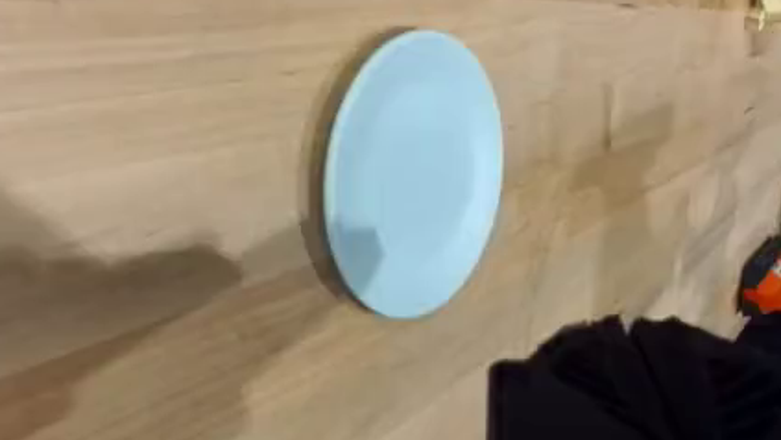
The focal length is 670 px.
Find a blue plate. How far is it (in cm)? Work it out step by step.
Pixel: (414, 150)
Opposite edges: (414, 32), (414, 317)
Size in pixels = 317 - 32 = 285 px
Physical size ≈ 11.5 cm
Distance = focal length × physical size / size in pixels = 670 × 11.5 / 285 = 27.0 cm
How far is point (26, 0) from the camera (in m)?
0.151
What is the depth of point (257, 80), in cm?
20.6
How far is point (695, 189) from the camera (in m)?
0.648
